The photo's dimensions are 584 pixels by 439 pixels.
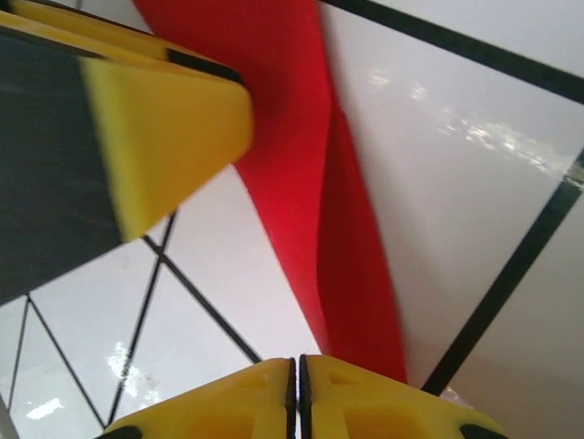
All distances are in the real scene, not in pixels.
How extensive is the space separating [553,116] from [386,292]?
0.164 feet

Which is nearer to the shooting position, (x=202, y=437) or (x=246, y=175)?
(x=202, y=437)

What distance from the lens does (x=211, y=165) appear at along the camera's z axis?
3.92 inches

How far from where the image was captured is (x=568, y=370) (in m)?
0.08

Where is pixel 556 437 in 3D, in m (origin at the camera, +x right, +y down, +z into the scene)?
(0.050, 0.041, 0.085)

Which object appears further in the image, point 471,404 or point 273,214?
point 273,214

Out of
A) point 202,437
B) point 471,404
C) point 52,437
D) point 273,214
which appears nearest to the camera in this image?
point 202,437

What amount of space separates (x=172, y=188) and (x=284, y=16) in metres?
0.06

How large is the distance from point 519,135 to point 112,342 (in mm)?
178

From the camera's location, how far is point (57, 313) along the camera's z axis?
232 mm

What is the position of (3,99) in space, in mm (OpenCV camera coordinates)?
(-49, -20, 74)

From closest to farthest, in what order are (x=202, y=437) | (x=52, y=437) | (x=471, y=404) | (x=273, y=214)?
(x=202, y=437) → (x=471, y=404) → (x=273, y=214) → (x=52, y=437)

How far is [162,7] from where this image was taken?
152mm

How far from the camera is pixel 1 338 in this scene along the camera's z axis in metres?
0.29

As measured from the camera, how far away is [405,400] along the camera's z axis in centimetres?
7.0

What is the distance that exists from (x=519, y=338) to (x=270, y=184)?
0.07 metres

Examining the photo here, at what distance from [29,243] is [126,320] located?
0.11 meters

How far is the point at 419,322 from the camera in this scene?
0.10 meters

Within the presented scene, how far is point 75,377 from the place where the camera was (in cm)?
22.4

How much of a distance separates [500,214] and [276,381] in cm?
5.3

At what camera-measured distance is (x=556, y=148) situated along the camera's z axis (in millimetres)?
81

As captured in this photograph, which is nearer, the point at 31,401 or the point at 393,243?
the point at 393,243

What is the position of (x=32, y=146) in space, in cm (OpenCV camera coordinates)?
(-4.6, -1.3, 7.8)
